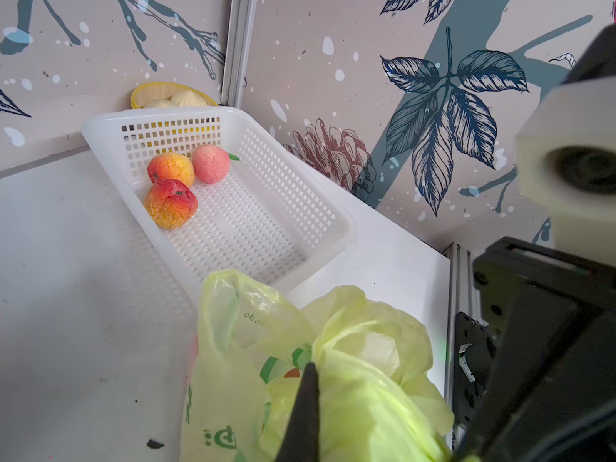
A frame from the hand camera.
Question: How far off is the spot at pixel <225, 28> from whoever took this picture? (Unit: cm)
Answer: 65.6 cm

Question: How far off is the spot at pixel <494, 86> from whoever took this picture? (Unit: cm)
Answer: 48.5 cm

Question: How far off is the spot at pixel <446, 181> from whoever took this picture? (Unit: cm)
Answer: 61.7 cm

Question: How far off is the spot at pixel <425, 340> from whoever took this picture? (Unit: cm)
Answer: 11.6 cm

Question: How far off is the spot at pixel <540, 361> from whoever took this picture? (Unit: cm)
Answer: 8.9 cm

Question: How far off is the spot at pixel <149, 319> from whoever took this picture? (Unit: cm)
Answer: 33.0 cm

